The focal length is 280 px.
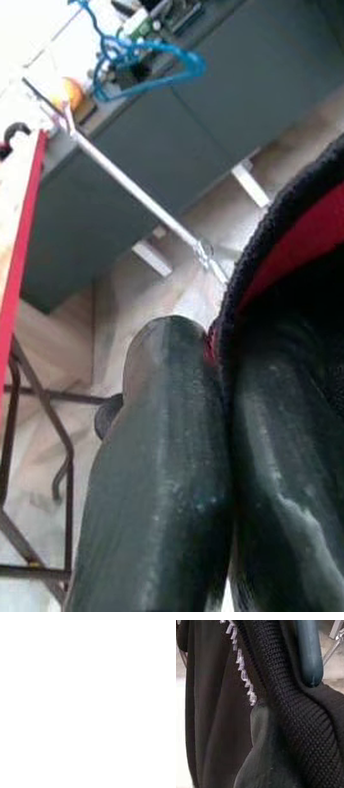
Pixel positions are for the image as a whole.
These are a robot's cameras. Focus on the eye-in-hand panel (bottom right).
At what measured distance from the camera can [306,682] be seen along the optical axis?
6.7 cm

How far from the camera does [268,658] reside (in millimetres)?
69

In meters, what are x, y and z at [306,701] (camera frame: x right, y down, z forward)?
(0.011, -0.001, 0.064)

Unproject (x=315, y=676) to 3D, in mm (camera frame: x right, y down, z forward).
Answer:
(14, -7, 67)

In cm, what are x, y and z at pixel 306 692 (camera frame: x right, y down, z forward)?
(1.1, -0.3, 6.6)

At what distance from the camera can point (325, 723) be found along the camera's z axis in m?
0.060

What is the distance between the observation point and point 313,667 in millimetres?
67

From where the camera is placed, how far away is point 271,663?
0.069m

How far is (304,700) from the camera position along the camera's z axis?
0.211 ft

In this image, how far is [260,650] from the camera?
0.071m

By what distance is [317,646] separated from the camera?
0.228ft

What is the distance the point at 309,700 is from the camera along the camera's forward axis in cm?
6.4
